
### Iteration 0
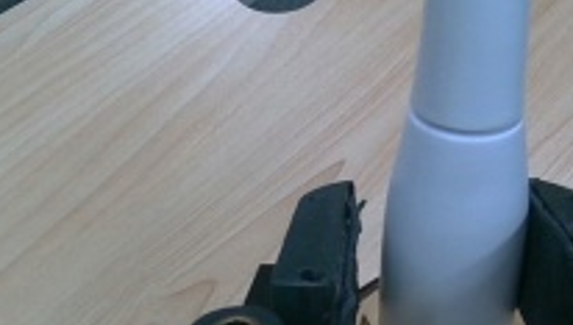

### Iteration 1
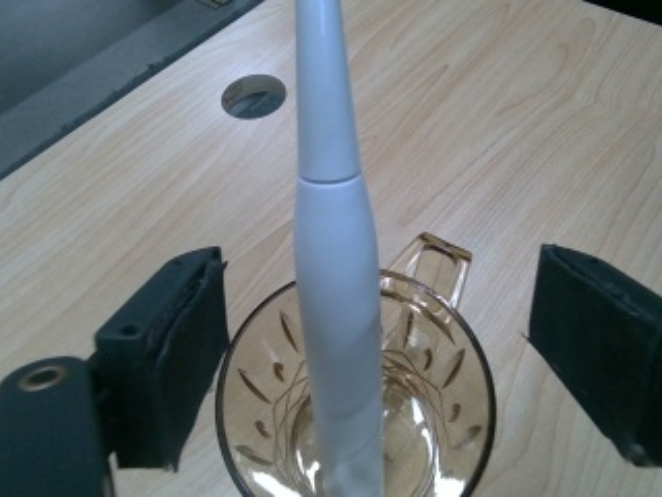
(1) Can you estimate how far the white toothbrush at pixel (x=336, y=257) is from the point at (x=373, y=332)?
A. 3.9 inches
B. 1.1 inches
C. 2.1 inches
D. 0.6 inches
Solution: B.
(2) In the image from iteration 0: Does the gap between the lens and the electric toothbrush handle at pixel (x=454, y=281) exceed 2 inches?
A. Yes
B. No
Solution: A.
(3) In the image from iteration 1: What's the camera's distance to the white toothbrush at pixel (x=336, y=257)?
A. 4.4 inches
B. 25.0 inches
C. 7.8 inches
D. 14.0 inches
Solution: A.
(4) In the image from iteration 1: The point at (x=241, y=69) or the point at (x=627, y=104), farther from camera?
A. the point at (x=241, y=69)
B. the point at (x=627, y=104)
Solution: A.
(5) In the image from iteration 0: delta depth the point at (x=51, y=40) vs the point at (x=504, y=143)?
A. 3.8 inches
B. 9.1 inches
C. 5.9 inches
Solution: B.
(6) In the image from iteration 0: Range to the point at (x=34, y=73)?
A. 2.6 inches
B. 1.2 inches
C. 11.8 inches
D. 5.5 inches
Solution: C.
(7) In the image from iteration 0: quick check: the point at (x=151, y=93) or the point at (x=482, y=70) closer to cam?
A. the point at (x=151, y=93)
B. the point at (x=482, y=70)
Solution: B.
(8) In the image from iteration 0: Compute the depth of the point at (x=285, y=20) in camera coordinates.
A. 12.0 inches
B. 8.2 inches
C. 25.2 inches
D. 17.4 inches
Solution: A.
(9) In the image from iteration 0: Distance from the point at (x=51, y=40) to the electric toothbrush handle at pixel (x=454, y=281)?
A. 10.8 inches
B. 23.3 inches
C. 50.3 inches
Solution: A.
